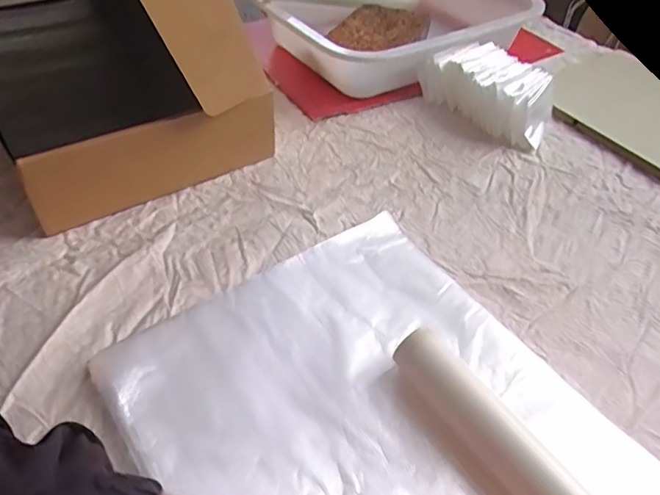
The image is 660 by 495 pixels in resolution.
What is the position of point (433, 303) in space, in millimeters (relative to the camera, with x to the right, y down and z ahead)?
(91, 50, 480)

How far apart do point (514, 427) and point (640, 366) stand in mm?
151

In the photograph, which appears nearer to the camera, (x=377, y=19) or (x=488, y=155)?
(x=488, y=155)

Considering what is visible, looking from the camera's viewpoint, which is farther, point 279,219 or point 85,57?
point 85,57

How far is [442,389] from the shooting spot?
0.408 m

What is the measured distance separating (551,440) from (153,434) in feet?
0.947

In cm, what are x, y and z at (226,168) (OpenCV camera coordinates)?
(-11.4, -8.7, 59.6)

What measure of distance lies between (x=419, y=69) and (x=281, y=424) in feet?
1.634

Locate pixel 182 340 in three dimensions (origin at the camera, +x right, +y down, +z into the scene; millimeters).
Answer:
(-118, 74, 434)

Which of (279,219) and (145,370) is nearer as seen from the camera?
(145,370)

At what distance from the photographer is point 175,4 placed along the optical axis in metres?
0.463

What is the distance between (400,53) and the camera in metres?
0.661

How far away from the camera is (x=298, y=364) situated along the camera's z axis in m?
0.430

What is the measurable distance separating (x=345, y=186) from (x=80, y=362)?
315 mm

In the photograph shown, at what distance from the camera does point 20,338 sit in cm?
44.5

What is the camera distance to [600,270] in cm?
54.3

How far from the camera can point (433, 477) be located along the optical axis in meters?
0.374

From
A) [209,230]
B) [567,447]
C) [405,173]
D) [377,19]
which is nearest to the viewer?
[567,447]

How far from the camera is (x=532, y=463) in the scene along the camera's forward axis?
0.387 meters

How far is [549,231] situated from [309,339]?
0.297m

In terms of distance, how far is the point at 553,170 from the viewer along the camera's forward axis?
64.8 cm

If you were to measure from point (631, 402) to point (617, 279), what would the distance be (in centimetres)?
14.0

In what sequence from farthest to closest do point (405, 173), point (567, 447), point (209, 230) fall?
point (405, 173) > point (209, 230) > point (567, 447)
